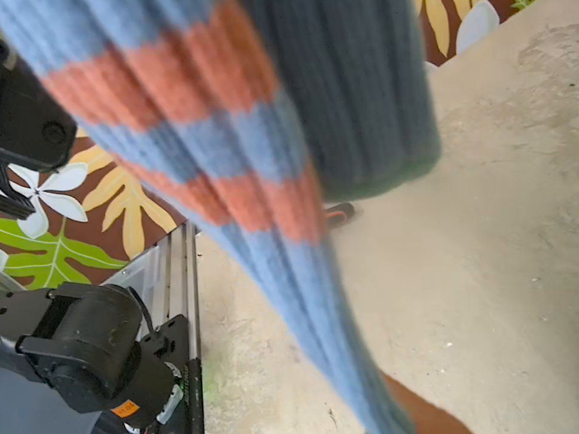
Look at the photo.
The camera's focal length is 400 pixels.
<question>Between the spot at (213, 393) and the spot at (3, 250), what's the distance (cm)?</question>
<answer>42.4 cm</answer>
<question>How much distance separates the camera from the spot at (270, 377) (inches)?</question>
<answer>14.5 in</answer>
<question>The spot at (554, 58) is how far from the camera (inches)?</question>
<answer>18.4 in</answer>
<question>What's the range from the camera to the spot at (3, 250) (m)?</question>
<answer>0.585 m</answer>
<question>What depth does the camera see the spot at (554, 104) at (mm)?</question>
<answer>420 mm</answer>
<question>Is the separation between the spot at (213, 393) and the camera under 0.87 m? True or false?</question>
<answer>true</answer>
